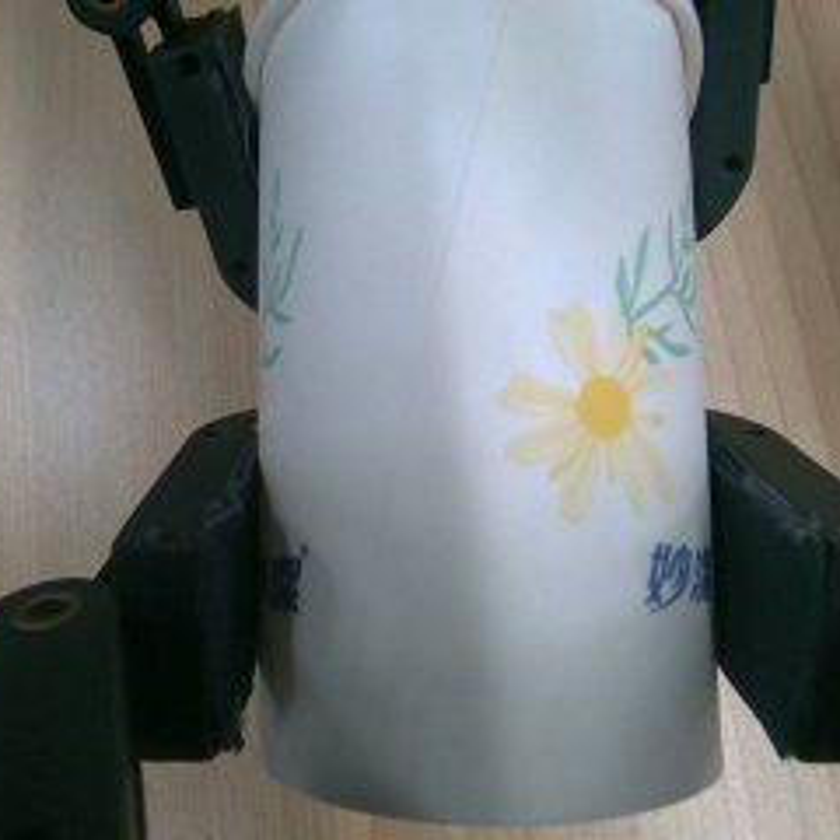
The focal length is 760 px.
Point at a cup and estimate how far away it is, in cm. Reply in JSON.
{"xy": [488, 624], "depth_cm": 6.9}
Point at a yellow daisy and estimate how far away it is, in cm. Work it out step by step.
Position in the image: (596, 428)
Edge pixels: (578, 305), (591, 494)
Size in pixels = √((591 − 578)² + (494 − 305)²) = 189 px
True size ≈ 1.8 cm
Distance from the camera = focal length × true size ÷ size in pixels = 760 × 1.8 ÷ 189 = 7.2 cm
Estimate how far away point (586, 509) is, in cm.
7.0
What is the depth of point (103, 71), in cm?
20.4
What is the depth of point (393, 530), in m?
0.071
